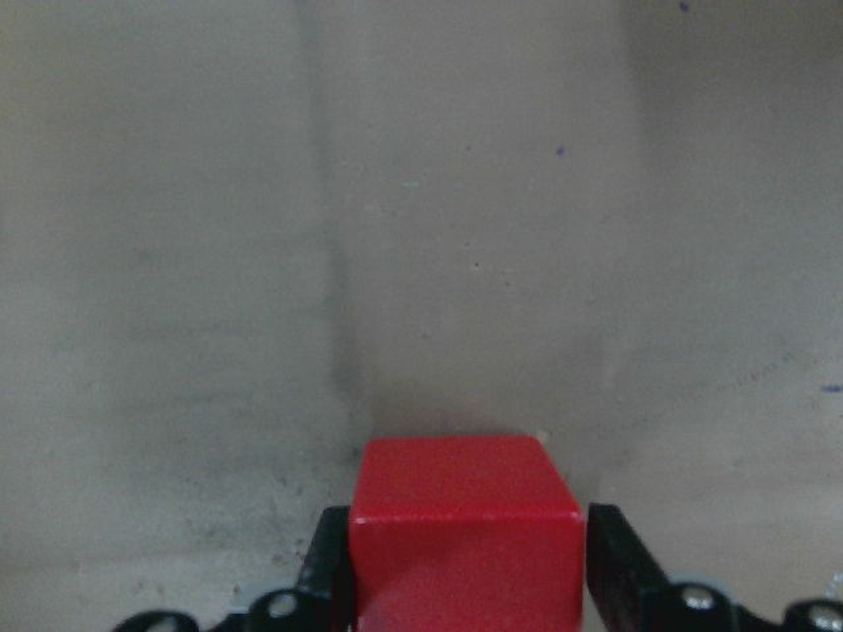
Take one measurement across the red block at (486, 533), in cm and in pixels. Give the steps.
Actual size ≈ 4.8 cm
Endpoints: (349, 533), (584, 533)
Size in the image = 584 - 349 = 235 px
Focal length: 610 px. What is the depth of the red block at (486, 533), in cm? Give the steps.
Depth = focal length * actual size / size in the image = 610 * 4.8 / 235 = 12.5 cm
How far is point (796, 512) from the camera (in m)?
0.178
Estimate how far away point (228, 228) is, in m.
0.164
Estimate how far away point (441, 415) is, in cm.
17.2
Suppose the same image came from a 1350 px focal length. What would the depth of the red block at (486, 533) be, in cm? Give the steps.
Depth = focal length * actual size / size in the image = 1350 * 4.8 / 235 = 27.6 cm
